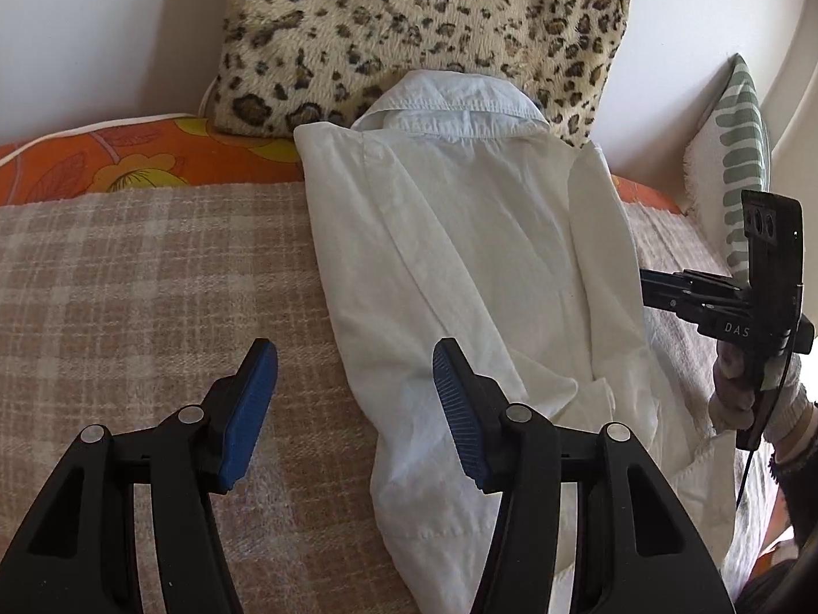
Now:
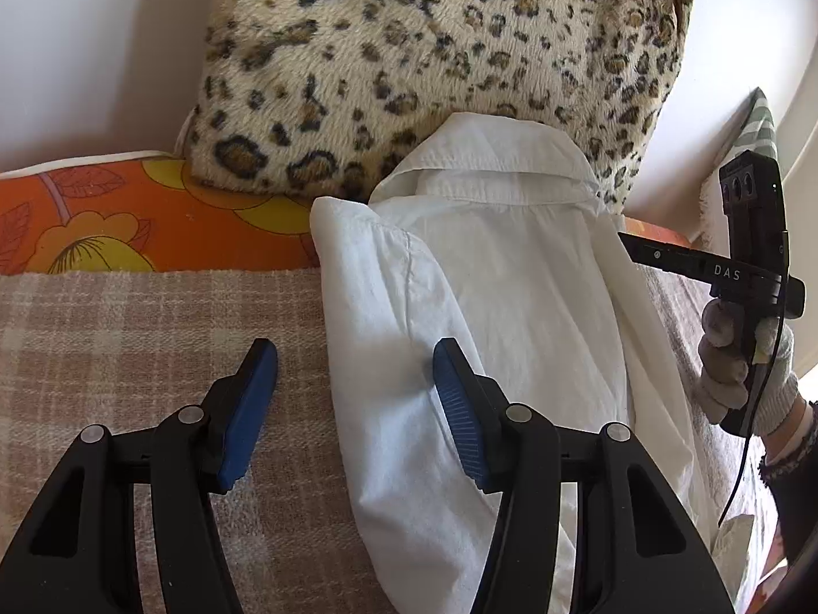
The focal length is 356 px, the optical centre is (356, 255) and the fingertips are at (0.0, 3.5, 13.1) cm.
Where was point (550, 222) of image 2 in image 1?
[499, 151]
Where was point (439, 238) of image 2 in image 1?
[399, 158]
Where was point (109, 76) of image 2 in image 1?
[141, 60]
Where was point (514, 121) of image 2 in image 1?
[462, 74]
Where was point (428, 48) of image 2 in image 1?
[386, 25]
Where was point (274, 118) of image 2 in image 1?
[275, 80]
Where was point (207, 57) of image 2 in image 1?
[225, 40]
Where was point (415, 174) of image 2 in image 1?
[381, 114]
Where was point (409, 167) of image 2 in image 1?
[375, 110]
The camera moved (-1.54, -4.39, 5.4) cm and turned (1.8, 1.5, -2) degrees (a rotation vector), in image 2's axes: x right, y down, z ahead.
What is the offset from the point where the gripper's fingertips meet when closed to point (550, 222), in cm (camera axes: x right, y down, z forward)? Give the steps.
Same point in image 1: (499, 151)
Lens distortion: too large to triangulate
Depth ≈ 18.3 cm
Right of the camera ≈ 11.2 cm
Down from the camera ≈ -1.9 cm
From the fingertips = (right, down, depth) - fingertips = (11.2, -1.9, 18.3) - (0.0, 3.5, 13.1) = (11.2, -5.4, 5.2) cm
Would the fingertips close on that exact spot? no
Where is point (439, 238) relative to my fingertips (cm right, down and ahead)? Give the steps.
Same point in image 1: (399, 158)
Lens distortion: small
Without the rotation = (399, 158) rotated by (-1.8, -1.5, 2) degrees = (392, 172)
Parallax in y = 172 - 238 = -66 px
Pixels from centre = 172 - 255 = -83 px
Depth = (focal length × move down - pixels from centre × move ahead) / parallax = (356 × (-4.39) - (-83) × 5.4) / (-66) = (-1562.84 - (-448.2)) / (-66) = -1114.64 / (-66) = 16.9 cm
Right of the camera = (x - centre x) × depth / focal length = (439 - 356) × 16.9 / 356 = 3.9 cm
Down from the camera = (y - centre y) × depth / focal length = (238 - 255) × 16.9 / 356 = -0.8 cm
From the fingertips = (right, down, depth) - fingertips = (3.9, -0.8, 16.9) - (0.0, 3.5, 13.1) = (3.9, -4.3, 3.8) cm
Would the fingertips close on that exact spot? no
